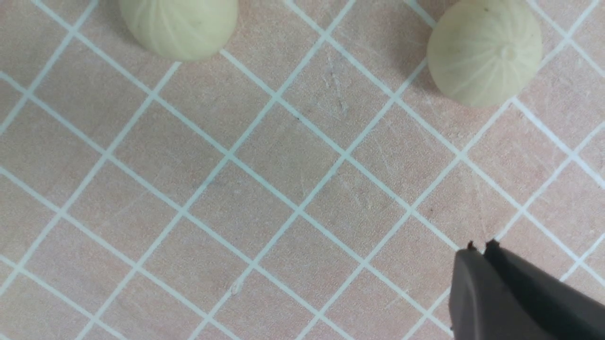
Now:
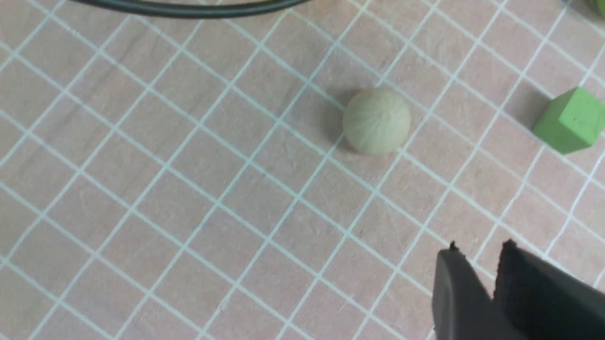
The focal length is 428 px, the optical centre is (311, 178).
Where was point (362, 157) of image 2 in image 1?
[448, 102]
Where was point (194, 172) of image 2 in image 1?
[195, 106]
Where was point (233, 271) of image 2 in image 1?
[250, 247]
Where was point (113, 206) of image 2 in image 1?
[80, 148]
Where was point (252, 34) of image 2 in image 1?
out of view
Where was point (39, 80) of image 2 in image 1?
out of view
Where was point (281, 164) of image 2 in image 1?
[326, 103]
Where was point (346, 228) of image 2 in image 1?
[409, 204]
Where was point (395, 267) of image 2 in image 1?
hidden
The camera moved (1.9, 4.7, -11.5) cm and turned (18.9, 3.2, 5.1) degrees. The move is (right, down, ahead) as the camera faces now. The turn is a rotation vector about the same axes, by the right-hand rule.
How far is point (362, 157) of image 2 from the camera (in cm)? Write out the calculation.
Same point in image 1: (448, 102)
Lens distortion: small
Corrected for the turn = (448, 102) rotated by (-18.9, -3.2, -5.1) degrees = (420, 234)
Parallax in y = 234 - 157 = 77 px
Pixels from centre = 234 - 178 = 56 px
Depth = (focal length * move down - pixels from centre * move ahead) / parallax = (428 * 4.7 - 56 * (-11.5)) / 77 = (2011.6 - (-644)) / 77 = 2655.6 / 77 = 34.5 cm
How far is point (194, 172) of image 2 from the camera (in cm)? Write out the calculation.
Same point in image 1: (195, 106)
Lens distortion: small
Corrected for the turn = (195, 106) rotated by (-18.9, -3.2, -5.1) degrees = (169, 260)
Parallax in y = 260 - 172 = 88 px
Pixels from centre = 260 - 178 = 82 px
Depth = (focal length * move down - pixels from centre * move ahead) / parallax = (428 * 4.7 - 82 * (-11.5)) / 88 = (2011.6 - (-943)) / 88 = 2954.6 / 88 = 33.6 cm
